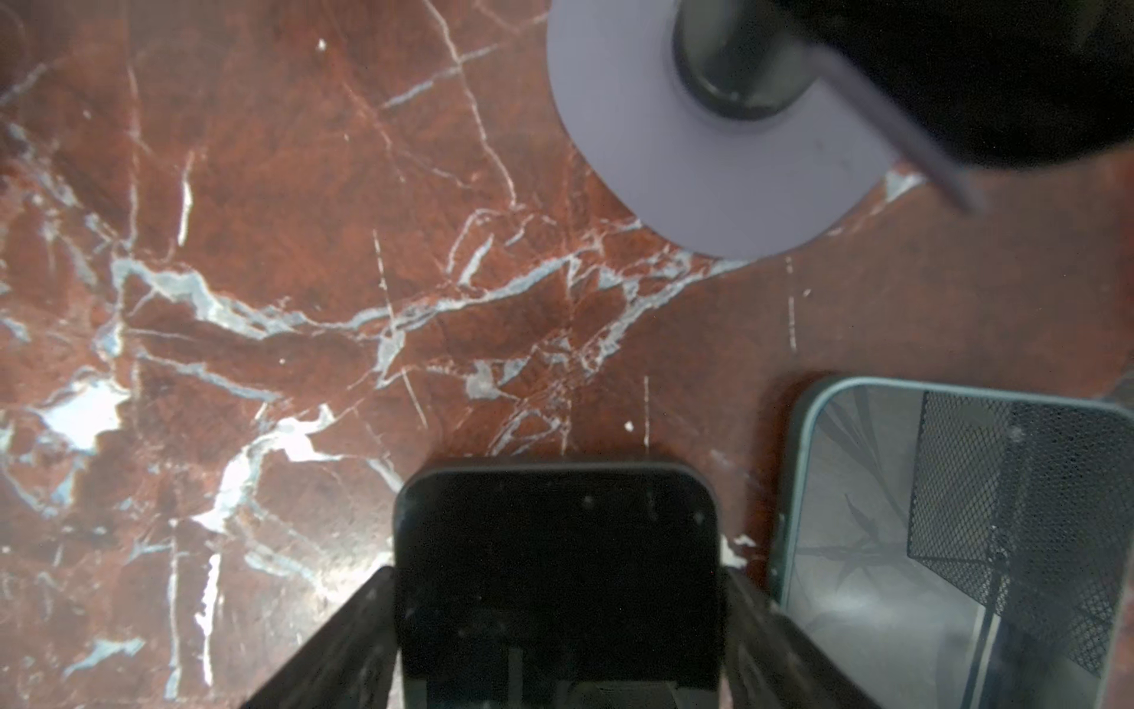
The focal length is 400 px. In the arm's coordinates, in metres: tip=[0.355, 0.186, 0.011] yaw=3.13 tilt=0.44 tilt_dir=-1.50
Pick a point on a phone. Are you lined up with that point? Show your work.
Phone: at (557, 562)
Going straight down, the gripper lands at: (556, 585)
Error right in the image ≈ 0.000 m
Error up in the image ≈ 0.010 m
Image right, in the arm's axes = (cos(yaw), sin(yaw)) = (cos(3.13), sin(3.13)) = (-1.000, 0.012)
Image up, in the arm's axes = (-sin(yaw), cos(yaw)) = (-0.012, -1.000)
Move = error right * image right + error up * image up = 0.000 * (-1.000, 0.012) + 0.010 * (-0.012, -1.000) = (0.000, -0.010) m
New position = tip + move = (0.355, 0.186) + (0.000, -0.010) = (0.355, 0.176) m
Distance to move = sqrt(0.000^2 + (-0.010)^2) = 0.010 m
Lined up (within 0.02 m)? 0.010 < 0.02, so yes
